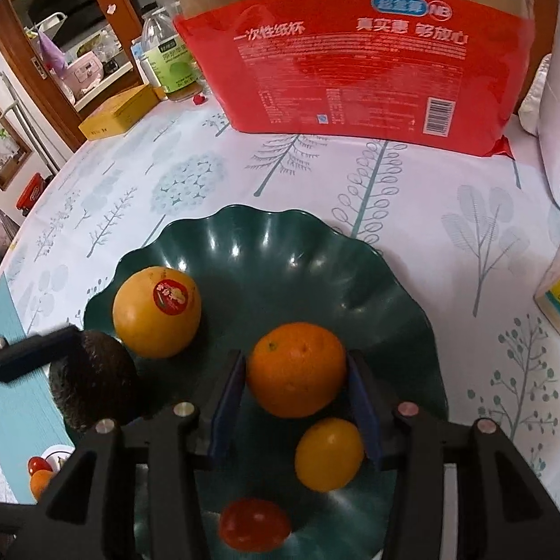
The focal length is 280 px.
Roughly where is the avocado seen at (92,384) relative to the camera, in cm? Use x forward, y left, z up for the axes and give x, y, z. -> (10.7, 10.5, -5.2)
